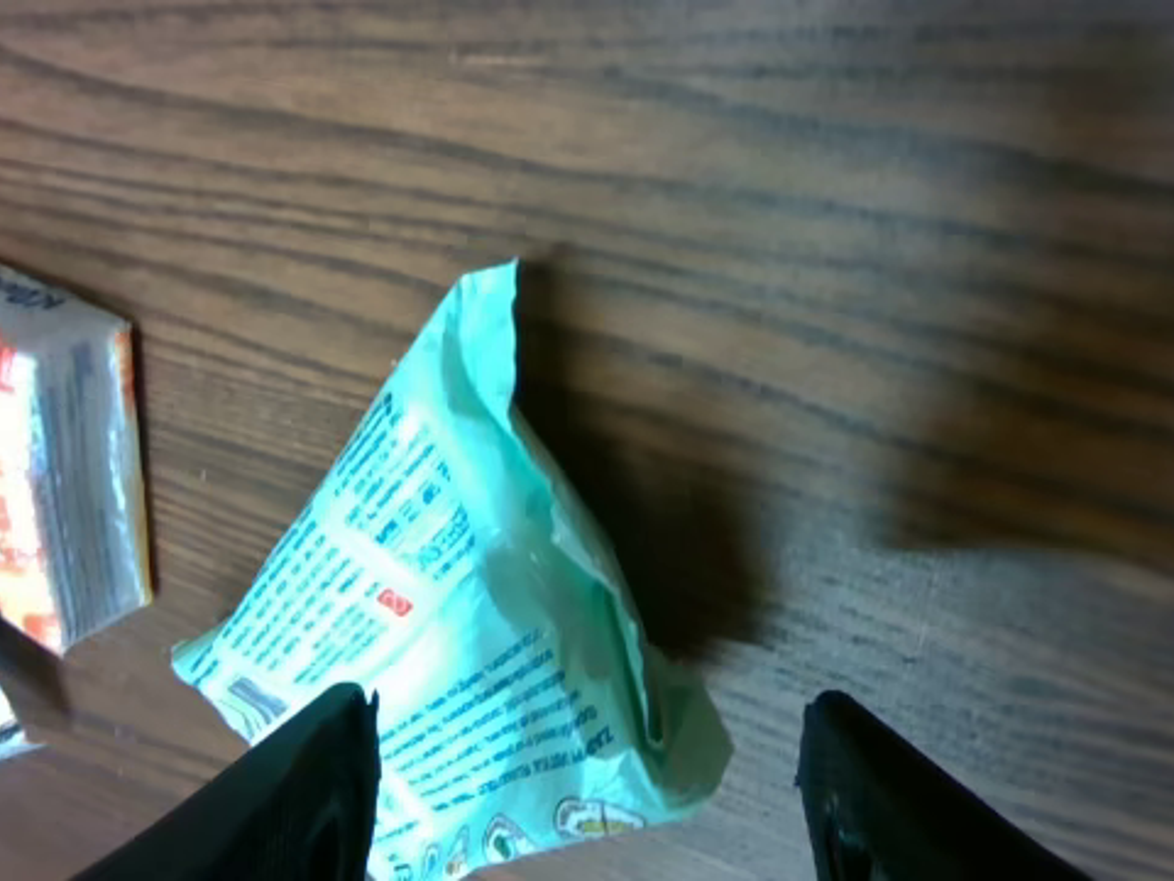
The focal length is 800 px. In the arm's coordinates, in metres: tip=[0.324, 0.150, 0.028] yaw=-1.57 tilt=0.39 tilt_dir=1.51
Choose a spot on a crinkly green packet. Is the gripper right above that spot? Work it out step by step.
Crinkly green packet: pixel (524, 779)
Spot straight below the gripper: (623, 678)
Offset right in the image ≈ -0.013 m
Offset up in the image ≈ -0.018 m
Image right, in the arm's axes = (cos(yaw), sin(yaw)) = (cos(-1.57), sin(-1.57)) = (0.001, -1.000)
Image up, in the arm's axes = (-sin(yaw), cos(yaw)) = (1.000, 0.001)
Move = offset right × image right + offset up × image up = -0.013 × (0.001, -1.000) + (-0.018) × (1.000, 0.001) = (-0.018, 0.013) m
Target = tip + move = (0.324, 0.150) + (-0.018, 0.013) = (0.306, 0.163) m
Distance to move = √((-0.018)² + 0.013²) = 0.022 m
Lined up (within 0.02 m)? 0.022 ≥ 0.02, so no
